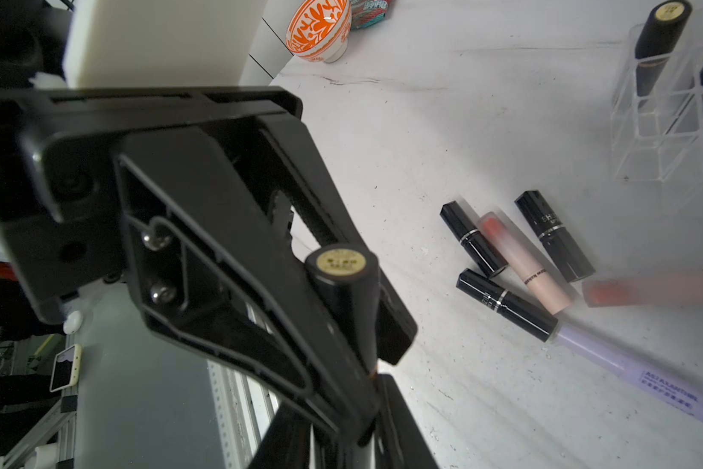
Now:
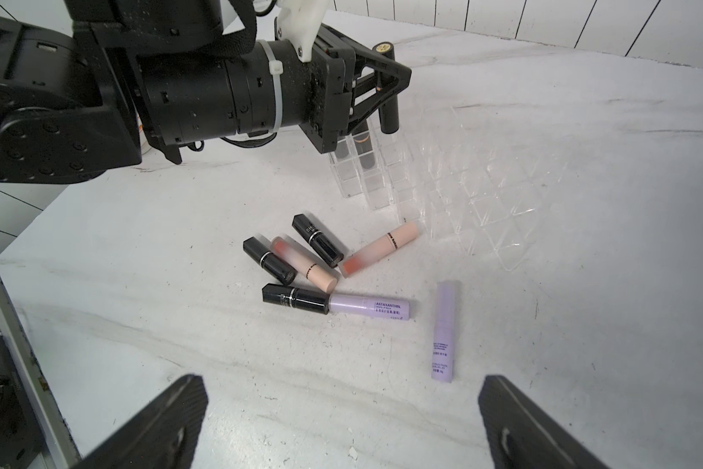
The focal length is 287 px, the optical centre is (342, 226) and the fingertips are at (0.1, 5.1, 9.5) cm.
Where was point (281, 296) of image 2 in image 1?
[485, 295]
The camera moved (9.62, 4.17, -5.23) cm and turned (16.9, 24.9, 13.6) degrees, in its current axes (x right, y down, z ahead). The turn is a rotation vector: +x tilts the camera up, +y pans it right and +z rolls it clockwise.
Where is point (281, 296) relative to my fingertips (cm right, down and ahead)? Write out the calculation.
Match in image 1: (485, 295)
Lens distortion: small
With the camera's turn undone = (485, 295) rotated by (-16.9, -24.9, -13.6) degrees = (378, 357)
Shift in x = 378 - 281 = 97 px
Pixels from centre = 378 - 342 = 36 px
Depth = (focal length × move right - pixels from centre × move ahead) / shift = (287 × 9.62 - 36 × (-5.23)) / 97 = (2760.94 - (-188.28)) / 97 = 2949.22 / 97 = 30.4 cm
Right of the camera ≈ -6.4 cm
Down from the camera ≈ 6.9 cm
From the fingertips = (right, down, depth) - fingertips = (-6.4, 6.9, 30.4) - (0.1, 5.1, 9.5) = (-6.5, 1.8, 20.9) cm
Between the fingers? no
